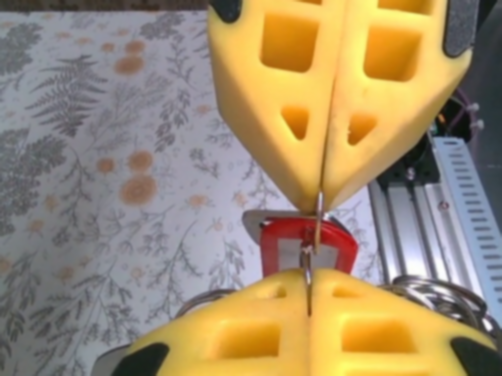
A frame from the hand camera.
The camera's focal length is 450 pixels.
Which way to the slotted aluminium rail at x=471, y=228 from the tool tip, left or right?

right

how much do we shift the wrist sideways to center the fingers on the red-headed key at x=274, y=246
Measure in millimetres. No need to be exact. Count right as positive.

-8

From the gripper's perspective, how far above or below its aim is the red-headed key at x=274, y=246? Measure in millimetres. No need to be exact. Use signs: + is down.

-3

